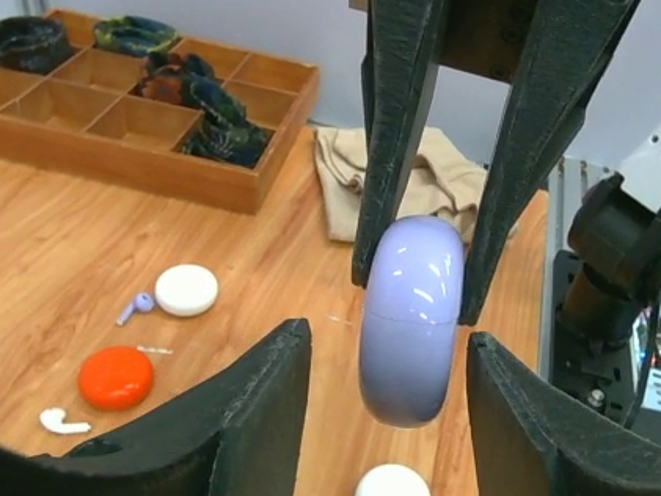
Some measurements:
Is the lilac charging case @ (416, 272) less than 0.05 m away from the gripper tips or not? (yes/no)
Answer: yes
